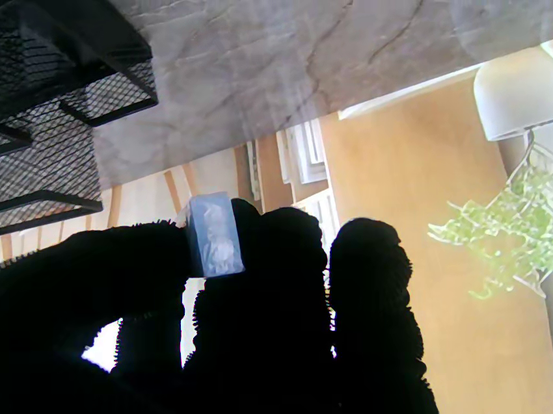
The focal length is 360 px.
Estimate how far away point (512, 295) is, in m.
0.309
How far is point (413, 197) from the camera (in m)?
0.352
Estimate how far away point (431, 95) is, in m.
0.361
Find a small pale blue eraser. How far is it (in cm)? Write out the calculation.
Location: (207, 218)
Edges: (201, 195), (217, 276)
Span in the image = sqrt((217 - 201)**2 + (276 - 195)**2) = 83 px
Physical span ~ 2.2 cm
Depth = focal length * physical span / span in the image = 360 * 2.2 / 83 = 9.5 cm
